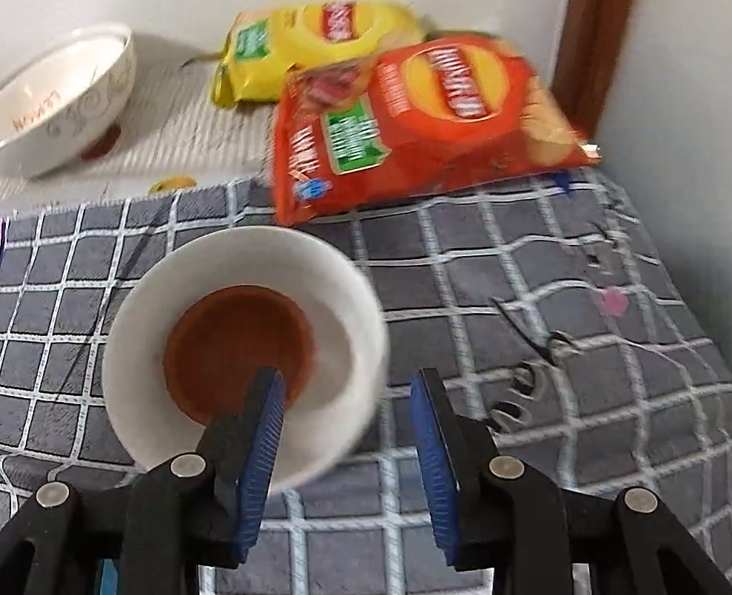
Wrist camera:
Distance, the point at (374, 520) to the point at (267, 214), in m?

roughly 0.182 m

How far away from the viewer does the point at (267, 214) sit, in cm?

Roughly 26.9 cm from the viewpoint.

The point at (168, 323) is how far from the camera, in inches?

I'd say 8.0 in.

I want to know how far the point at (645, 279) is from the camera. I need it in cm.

I'd say 25.6 cm.

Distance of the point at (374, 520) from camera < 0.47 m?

yes

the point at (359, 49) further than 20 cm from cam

yes

